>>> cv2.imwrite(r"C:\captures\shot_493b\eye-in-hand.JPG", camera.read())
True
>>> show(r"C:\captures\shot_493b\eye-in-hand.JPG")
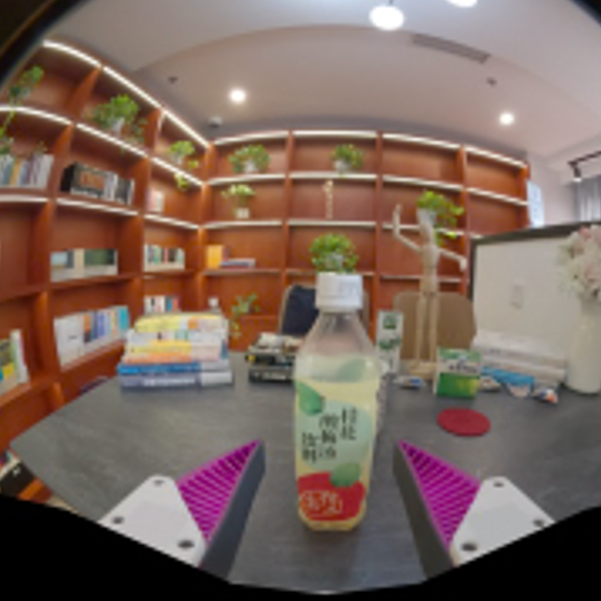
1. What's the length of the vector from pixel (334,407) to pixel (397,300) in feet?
Approximately 3.3 feet.
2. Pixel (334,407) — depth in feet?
Approximately 0.6 feet.
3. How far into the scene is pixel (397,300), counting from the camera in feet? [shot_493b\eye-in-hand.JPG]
Approximately 3.7 feet.
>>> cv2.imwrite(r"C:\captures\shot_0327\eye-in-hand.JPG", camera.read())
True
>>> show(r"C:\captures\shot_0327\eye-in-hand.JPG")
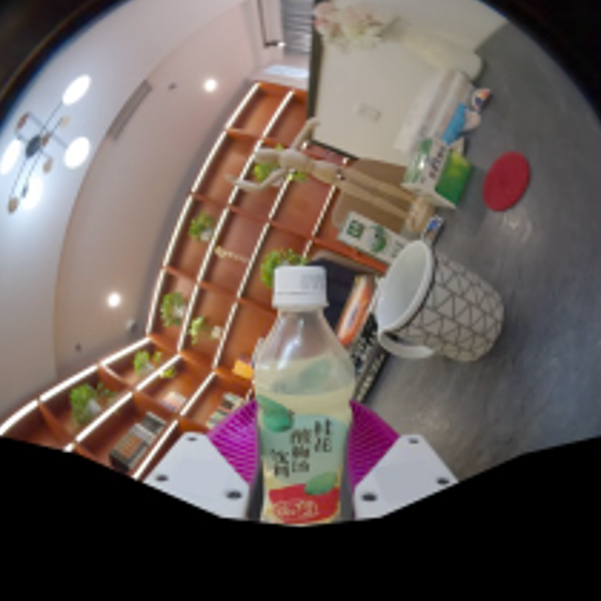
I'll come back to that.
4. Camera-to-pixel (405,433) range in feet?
Approximately 0.7 feet.
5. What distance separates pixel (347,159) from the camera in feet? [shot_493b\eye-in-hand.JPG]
Approximately 7.6 feet.
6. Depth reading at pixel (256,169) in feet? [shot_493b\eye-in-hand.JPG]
Approximately 8.2 feet.
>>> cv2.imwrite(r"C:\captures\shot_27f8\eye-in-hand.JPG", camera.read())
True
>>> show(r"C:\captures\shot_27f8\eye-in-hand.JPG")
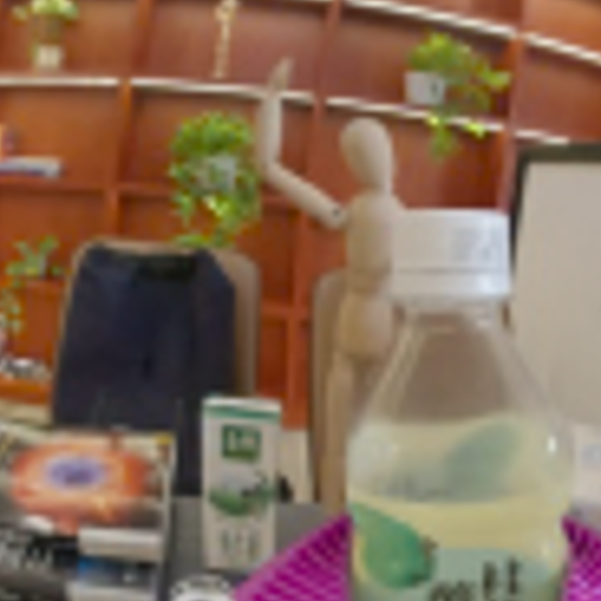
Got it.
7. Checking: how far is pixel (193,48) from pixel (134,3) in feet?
Approximately 1.2 feet.
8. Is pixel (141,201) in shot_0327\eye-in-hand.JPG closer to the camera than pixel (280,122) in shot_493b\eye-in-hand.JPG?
Yes.
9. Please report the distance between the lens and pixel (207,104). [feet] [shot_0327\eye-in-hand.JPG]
Approximately 5.8 feet.
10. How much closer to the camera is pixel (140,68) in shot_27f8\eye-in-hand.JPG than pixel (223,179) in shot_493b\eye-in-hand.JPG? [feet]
1.1 feet.
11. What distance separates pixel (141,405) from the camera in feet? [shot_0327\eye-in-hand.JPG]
Approximately 5.2 feet.
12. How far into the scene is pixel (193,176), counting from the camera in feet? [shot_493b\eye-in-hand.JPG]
Approximately 7.7 feet.
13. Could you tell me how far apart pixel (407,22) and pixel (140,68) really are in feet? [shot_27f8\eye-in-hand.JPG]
Approximately 3.8 feet.
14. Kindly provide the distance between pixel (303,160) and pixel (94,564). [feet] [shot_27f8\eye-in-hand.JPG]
Approximately 6.8 feet.
